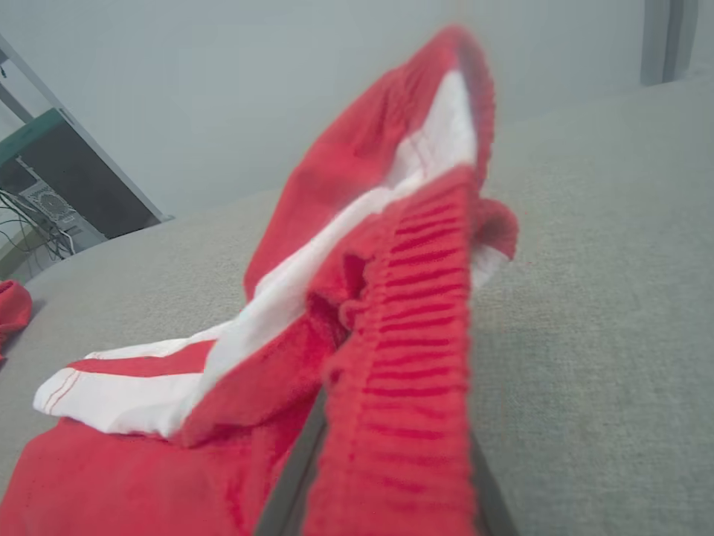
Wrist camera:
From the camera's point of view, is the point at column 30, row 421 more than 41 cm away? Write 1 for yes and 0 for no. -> 0
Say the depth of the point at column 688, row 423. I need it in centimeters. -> 11.0 cm
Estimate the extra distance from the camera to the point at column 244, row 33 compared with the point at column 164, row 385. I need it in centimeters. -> 35.1 cm
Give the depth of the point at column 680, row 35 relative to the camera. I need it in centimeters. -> 44.2 cm
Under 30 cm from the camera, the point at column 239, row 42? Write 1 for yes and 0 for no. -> 0
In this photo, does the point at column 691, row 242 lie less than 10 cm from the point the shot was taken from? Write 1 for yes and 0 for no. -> 0
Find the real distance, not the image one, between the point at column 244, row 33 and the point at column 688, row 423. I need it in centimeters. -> 65.0 cm
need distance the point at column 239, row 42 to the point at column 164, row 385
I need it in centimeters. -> 54.3 cm
